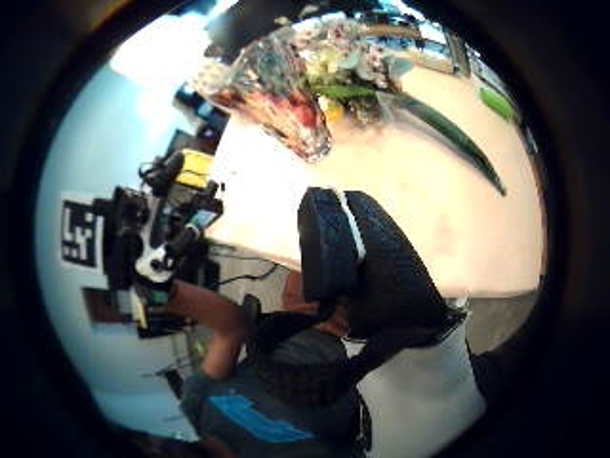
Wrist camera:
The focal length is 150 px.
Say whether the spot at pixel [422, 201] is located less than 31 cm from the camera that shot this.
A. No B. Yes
B
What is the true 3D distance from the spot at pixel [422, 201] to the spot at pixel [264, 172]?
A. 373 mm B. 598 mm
A
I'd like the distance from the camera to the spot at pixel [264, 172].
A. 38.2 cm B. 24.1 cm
A
